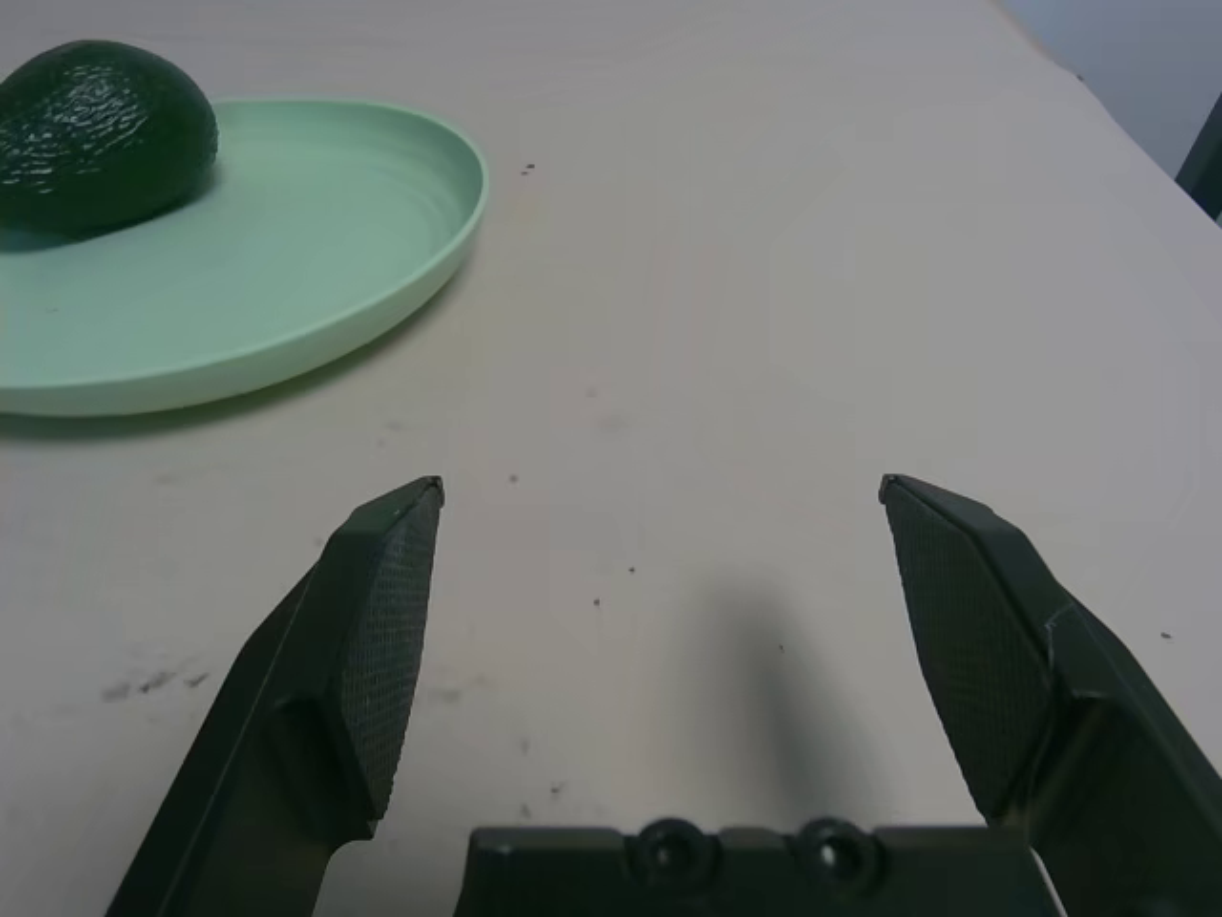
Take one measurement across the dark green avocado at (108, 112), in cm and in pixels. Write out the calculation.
True size ~ 6.2 cm
Edge pixels: (108, 42), (108, 228)
Size in the image = 228 - 42 = 186 px
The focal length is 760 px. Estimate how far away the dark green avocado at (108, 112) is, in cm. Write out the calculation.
Depth = focal length * true size / size in the image = 760 * 6.2 / 186 = 25.3 cm
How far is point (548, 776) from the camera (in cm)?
14.0
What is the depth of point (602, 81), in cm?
40.4
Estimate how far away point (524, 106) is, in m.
0.38
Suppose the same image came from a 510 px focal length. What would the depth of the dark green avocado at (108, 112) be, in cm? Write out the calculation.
Depth = focal length * true size / size in the image = 510 * 6.2 / 186 = 17.0 cm
